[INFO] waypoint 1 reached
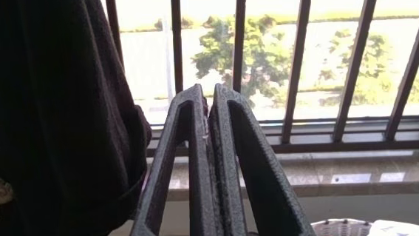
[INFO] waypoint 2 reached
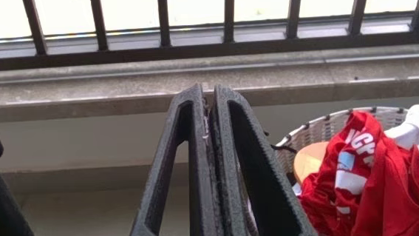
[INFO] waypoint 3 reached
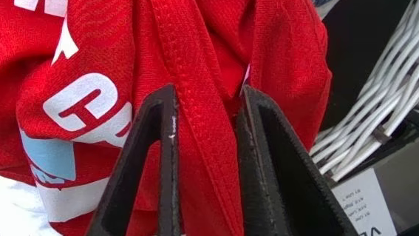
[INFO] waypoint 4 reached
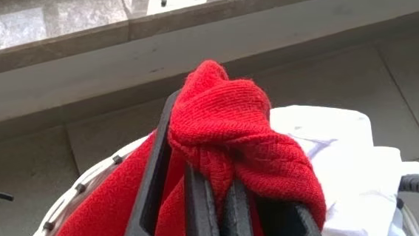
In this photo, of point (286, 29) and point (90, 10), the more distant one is point (286, 29).
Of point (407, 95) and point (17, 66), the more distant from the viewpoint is point (407, 95).
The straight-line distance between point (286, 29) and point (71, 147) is 37.1 cm.
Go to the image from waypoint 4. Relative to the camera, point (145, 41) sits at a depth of 56.1 cm.
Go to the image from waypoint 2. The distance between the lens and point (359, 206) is 57.0 cm.
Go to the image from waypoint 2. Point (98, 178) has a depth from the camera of 109.0 cm.
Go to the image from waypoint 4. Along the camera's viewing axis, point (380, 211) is 40.8 cm out.
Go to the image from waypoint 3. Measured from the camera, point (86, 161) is 16.6 cm away.
